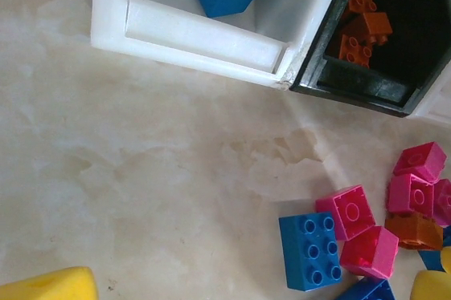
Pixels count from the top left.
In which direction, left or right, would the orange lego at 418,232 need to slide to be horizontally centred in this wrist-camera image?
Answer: left
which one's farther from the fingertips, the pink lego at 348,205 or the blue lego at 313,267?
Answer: the pink lego
